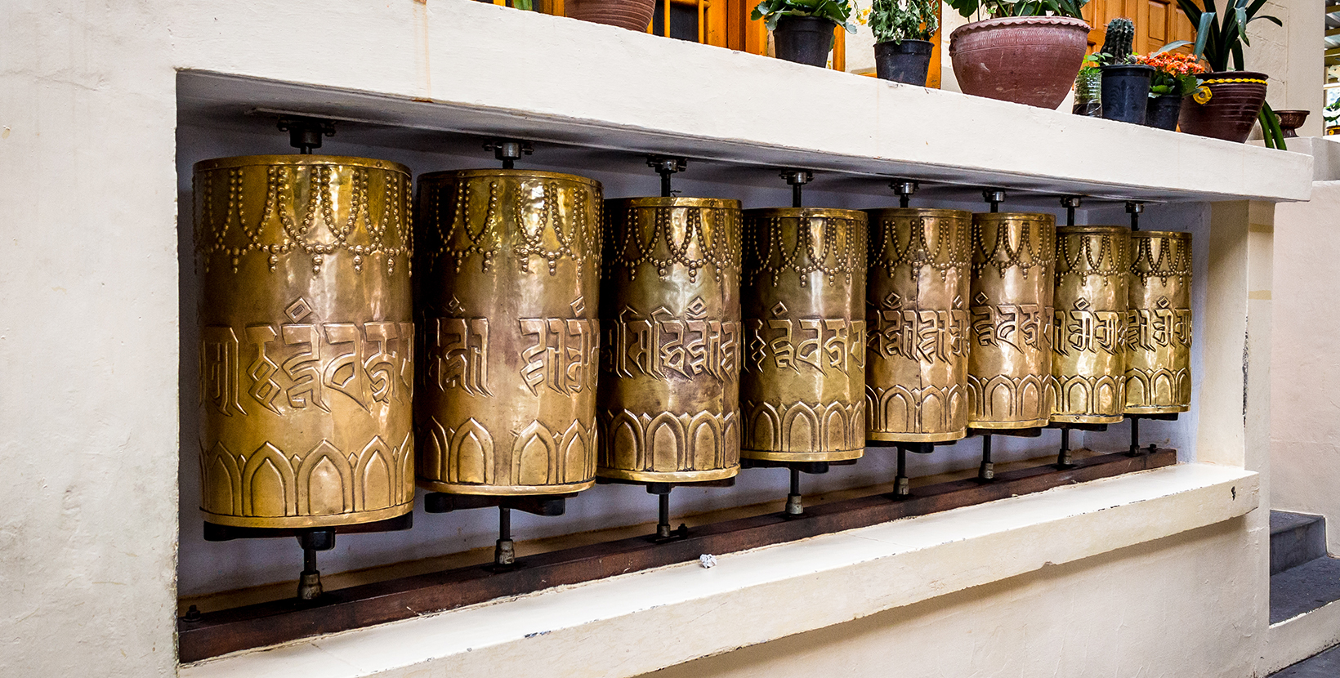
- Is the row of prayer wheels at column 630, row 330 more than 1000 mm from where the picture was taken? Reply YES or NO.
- YES
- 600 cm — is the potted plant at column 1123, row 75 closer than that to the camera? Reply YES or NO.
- YES
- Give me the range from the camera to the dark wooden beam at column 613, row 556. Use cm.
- 271.8 cm
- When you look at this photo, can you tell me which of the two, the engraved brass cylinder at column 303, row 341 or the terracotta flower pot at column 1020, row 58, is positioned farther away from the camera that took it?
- the terracotta flower pot
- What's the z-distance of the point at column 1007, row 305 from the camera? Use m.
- 3.302 m
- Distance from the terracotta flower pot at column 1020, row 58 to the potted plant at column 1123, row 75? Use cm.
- 37.7 cm
